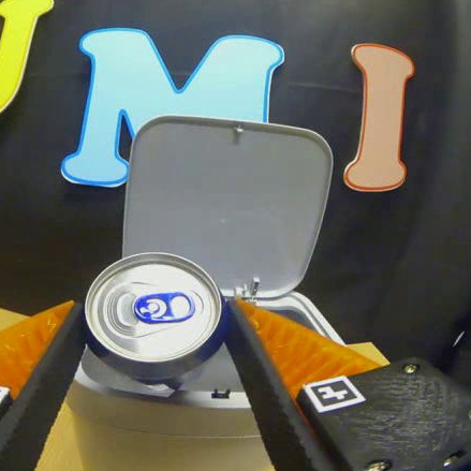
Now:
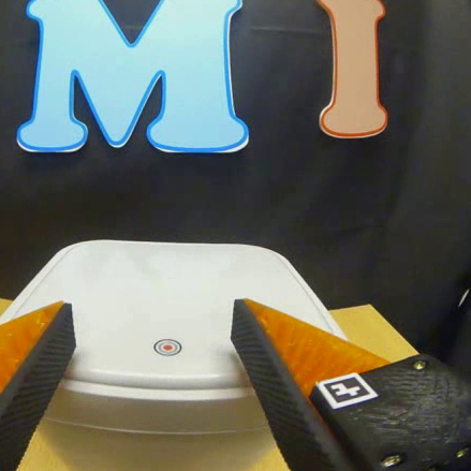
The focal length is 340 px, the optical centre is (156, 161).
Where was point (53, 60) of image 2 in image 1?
[102, 98]
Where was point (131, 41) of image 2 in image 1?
[178, 87]
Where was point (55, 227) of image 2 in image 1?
[86, 254]
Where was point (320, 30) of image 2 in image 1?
[353, 89]
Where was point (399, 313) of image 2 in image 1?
[397, 350]
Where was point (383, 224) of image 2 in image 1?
[391, 270]
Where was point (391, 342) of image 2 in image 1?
hidden
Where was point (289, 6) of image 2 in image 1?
[327, 62]
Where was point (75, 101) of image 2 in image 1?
[121, 140]
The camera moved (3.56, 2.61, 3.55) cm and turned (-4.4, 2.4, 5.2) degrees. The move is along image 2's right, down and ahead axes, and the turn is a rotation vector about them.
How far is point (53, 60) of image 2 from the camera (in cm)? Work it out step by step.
In image 1: (102, 98)
Lens distortion: too large to triangulate
Depth by eye: about 47.2 cm
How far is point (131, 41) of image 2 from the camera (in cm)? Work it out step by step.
In image 1: (178, 87)
Lens distortion: too large to triangulate
Depth by eye: about 46.1 cm
